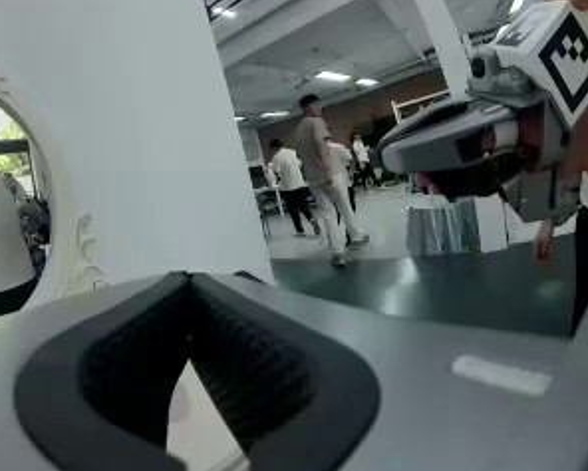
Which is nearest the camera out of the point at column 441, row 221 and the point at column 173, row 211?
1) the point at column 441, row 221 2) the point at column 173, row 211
2
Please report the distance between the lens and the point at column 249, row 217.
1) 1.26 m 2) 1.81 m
1
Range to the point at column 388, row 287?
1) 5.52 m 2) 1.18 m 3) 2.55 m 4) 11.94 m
3
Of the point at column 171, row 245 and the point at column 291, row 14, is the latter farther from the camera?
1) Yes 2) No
1
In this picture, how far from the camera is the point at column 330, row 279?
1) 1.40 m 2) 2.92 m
2
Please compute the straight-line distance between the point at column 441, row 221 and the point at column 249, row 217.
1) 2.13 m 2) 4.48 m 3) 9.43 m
1
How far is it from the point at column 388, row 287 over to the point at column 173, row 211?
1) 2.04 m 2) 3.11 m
1
